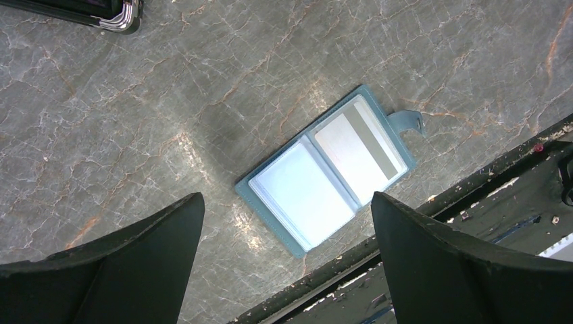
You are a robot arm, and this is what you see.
Is the spot at pixel (449, 191) located more distant from the camera compared to the spot at pixel (123, 112)?
yes
Say the depth of the spot at pixel (496, 236).
Maybe 0.347 m.
What's the z-distance of the spot at pixel (36, 248) from the camera?
Depth: 0.258 m.
What's the length of the vector from the spot at pixel (248, 219) to the spot at pixel (449, 191)?
Somewhere around 0.225 m.
